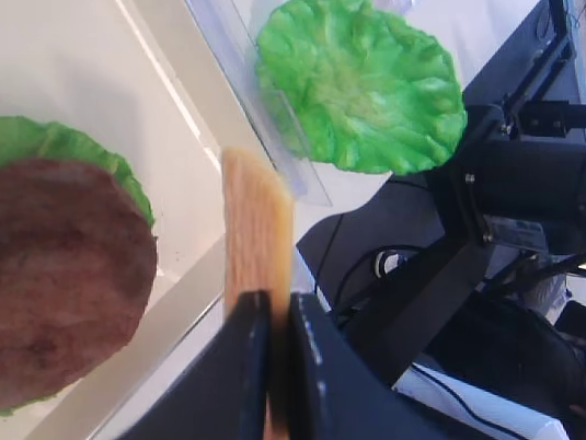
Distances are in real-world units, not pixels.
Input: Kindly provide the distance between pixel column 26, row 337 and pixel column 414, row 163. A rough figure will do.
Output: It comes to 0.21m.
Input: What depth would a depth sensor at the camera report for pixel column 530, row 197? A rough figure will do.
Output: Pixel column 530, row 197 sits about 0.42m away.
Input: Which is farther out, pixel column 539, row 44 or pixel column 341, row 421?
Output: I'd go with pixel column 539, row 44.
